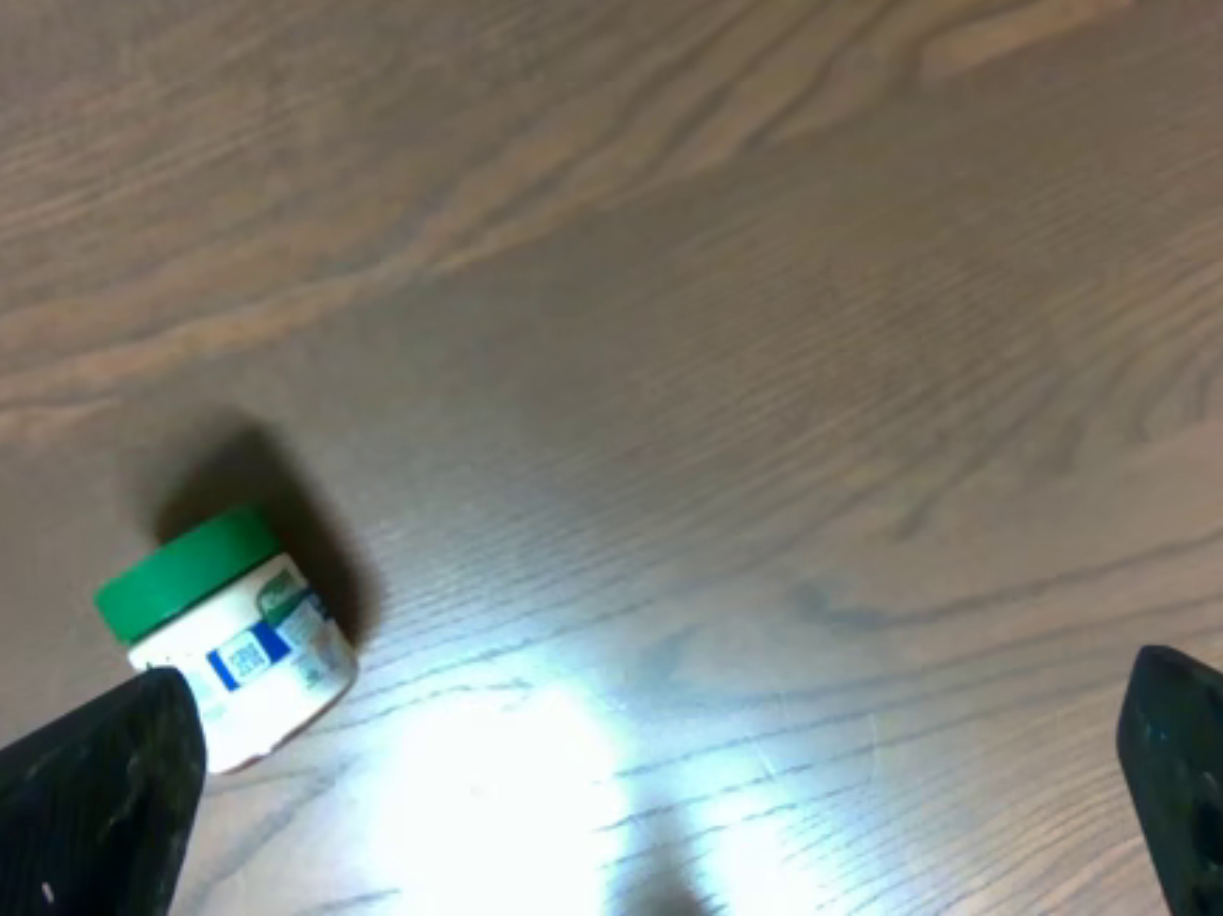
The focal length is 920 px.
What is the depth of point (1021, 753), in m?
0.409
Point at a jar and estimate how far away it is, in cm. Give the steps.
Location: (215, 610)
Opposite edges: (167, 548), (294, 731)
Span in pixels = sqrt((294 - 167)^2 + (731 - 548)^2) = 223 px
Actual span ≈ 8.1 cm
Distance = focal length * actual span / span in pixels = 920 * 8.1 / 223 = 33.4 cm
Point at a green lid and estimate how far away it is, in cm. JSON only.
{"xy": [221, 548], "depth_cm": 33.9}
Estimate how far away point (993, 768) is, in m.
0.409
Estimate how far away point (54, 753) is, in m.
0.076
